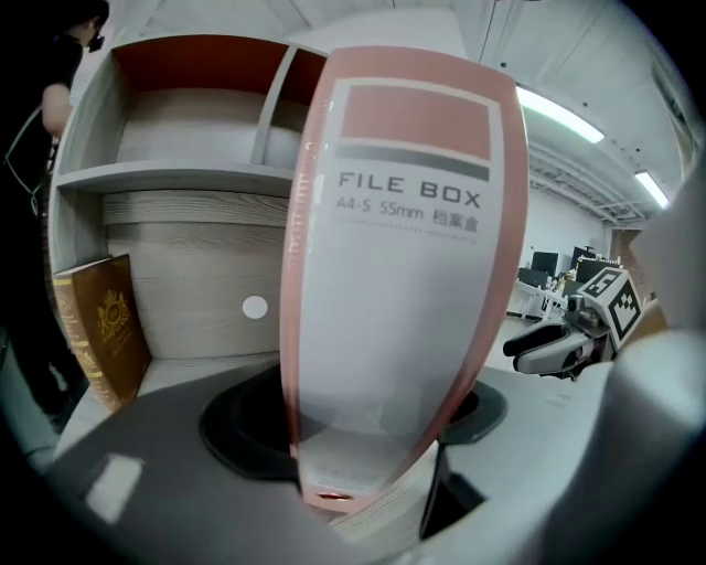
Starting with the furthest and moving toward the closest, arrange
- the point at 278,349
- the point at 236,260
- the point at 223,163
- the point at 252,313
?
the point at 278,349 > the point at 252,313 > the point at 236,260 > the point at 223,163

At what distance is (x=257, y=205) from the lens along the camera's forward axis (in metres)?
0.248

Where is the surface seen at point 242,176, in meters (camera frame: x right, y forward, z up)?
(-0.132, 0.153, 0.121)

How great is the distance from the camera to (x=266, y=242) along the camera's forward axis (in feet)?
0.934

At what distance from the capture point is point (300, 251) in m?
0.064

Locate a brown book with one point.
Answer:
(105, 326)

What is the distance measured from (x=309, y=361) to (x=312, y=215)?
0.205 feet

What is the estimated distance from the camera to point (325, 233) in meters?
0.061

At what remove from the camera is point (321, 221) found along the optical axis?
6.1 centimetres

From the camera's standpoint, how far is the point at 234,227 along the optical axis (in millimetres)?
248

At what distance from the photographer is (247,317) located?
29.9cm

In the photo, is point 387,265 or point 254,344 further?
point 254,344

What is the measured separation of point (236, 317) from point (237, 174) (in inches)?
10.26

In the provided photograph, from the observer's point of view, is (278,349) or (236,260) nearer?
(236,260)

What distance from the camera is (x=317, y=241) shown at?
6.2 cm

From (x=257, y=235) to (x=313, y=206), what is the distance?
272 millimetres

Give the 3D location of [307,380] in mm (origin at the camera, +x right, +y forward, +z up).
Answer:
(-23, 70, -48)

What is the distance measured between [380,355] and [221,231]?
320 millimetres
